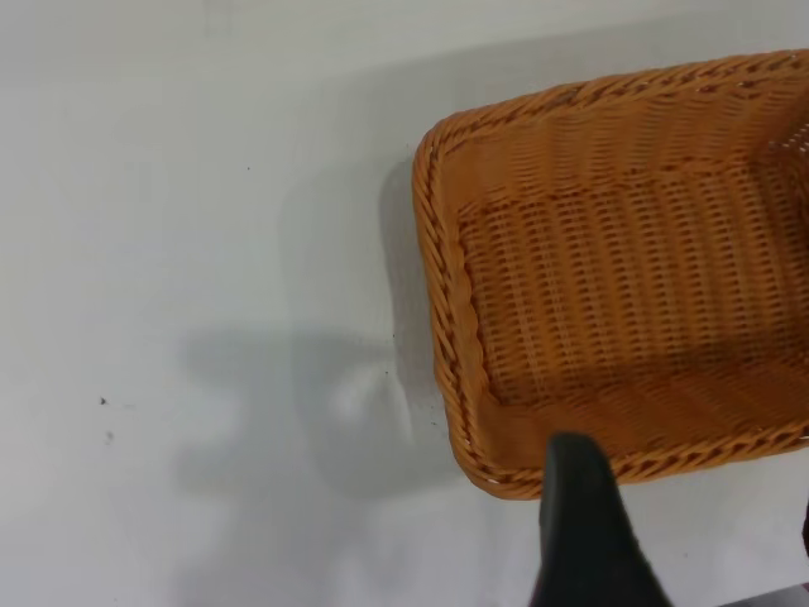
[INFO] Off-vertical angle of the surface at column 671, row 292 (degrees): 89°
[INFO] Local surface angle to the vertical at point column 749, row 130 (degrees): 21°
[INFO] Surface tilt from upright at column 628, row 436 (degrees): 21°
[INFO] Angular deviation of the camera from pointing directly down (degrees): 7°
